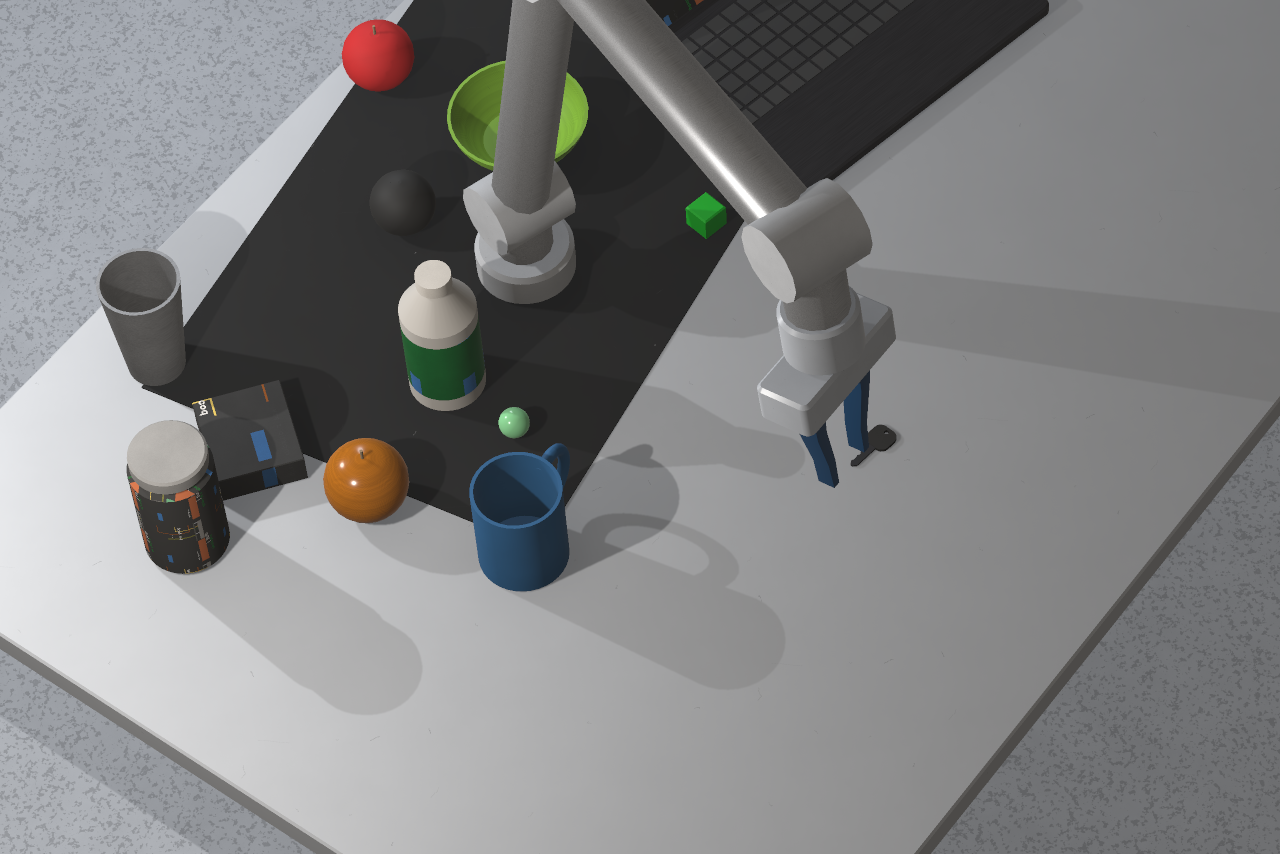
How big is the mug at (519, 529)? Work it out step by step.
Physical size ≈ 11.2 cm
Endpoints: (519, 452), (519, 590)
Size in the image = 590 - 452 = 138 px
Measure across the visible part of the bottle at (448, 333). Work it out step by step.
Physical size ≈ 6.4 cm
Endpoints: (402, 340), (479, 329)
Size in the image = √((479 - 402)² + (340 - 329)²) = 78 px
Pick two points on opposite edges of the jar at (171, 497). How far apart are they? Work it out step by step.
Physical size ≈ 6.9 cm
Endpoints: (135, 507), (219, 486)
Size in the image = √((219 - 135)² + (507 - 486)²) = 87 px
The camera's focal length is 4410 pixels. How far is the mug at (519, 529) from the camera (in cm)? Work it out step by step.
Depth = focal length × physical size / size in the image = 4410 × 11.2 / 138 = 357.9 cm
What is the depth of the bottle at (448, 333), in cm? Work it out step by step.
Depth = focal length × physical size / size in the image = 4410 × 6.4 / 78 = 361.8 cm
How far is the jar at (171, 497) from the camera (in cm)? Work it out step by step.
Depth = focal length × physical size / size in the image = 4410 × 6.9 / 87 = 349.8 cm
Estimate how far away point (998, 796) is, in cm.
415.4
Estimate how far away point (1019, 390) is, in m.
3.661
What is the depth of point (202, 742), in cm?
350.1
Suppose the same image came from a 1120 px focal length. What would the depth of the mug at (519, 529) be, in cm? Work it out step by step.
Depth = focal length × physical size / size in the image = 1120 × 11.2 / 138 = 90.9 cm
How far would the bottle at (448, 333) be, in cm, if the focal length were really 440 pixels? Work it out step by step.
Depth = focal length × physical size / size in the image = 440 × 6.4 / 78 = 36.1 cm
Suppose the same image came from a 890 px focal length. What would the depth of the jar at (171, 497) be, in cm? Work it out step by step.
Depth = focal length × physical size / size in the image = 890 × 6.9 / 87 = 70.6 cm
